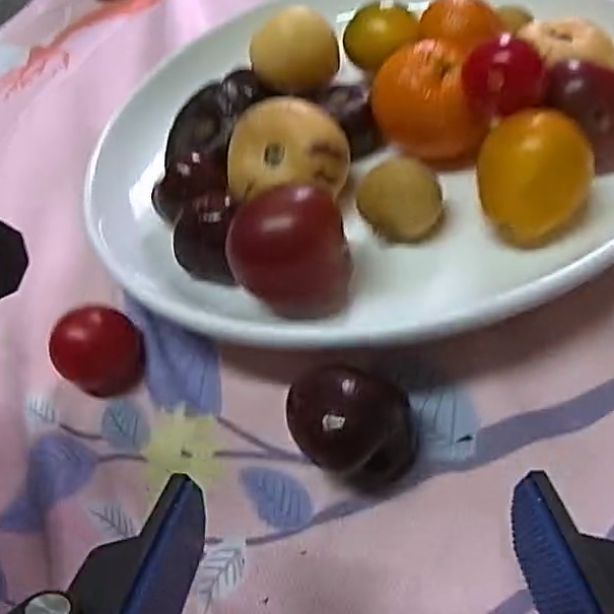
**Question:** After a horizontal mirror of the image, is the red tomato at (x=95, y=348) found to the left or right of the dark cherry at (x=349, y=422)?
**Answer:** right

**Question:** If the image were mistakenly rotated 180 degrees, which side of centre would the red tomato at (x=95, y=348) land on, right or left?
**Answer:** right

